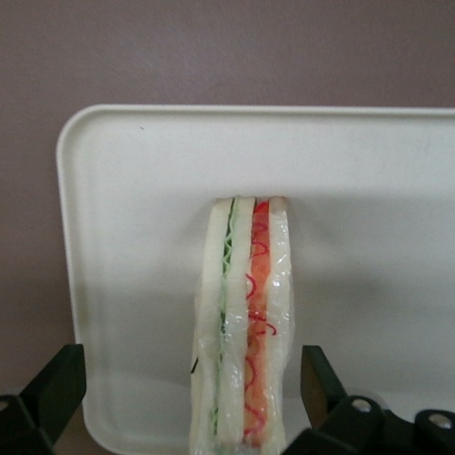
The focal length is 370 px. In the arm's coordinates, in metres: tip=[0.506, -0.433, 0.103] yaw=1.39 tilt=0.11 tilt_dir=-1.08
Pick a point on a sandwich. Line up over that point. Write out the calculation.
Sandwich: at (245, 323)
Going straight down, the gripper lands at: (201, 329)
Gap right in the picture: about 0.022 m
Gap up in the picture: about 0.004 m
Picture right, in the arm's axes = (cos(yaw), sin(yaw)) = (cos(1.39), sin(1.39)) = (0.180, 0.984)
Picture up, in the arm's axes = (-sin(yaw), cos(yaw)) = (-0.984, 0.180)
Move = gap right * picture right + gap up * picture up = 0.022 * (0.180, 0.984) + 0.004 * (-0.984, 0.180) = (0.000, 0.022) m
Target = tip + move = (0.506, -0.433) + (0.000, 0.022) = (0.506, -0.411) m
Length of the move = sqrt(0.000^2 + 0.022^2) = 0.022 m
Lined up before the move (within 0.02 m)? 0.022 >= 0.02, so no
